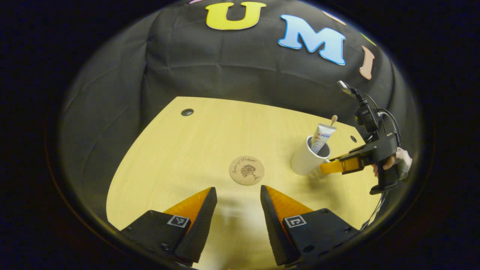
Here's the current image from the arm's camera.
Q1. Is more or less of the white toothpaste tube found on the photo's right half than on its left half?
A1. more

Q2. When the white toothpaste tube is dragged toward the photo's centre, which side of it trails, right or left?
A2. right

